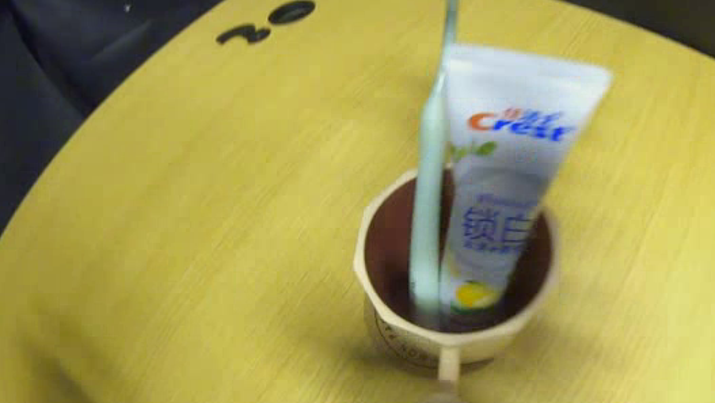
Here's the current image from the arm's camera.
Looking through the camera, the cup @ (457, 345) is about 0.14 m away.
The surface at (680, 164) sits 0.25 m from the camera.
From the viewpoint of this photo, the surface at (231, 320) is 0.28 m away.
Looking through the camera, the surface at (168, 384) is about 0.27 m away.
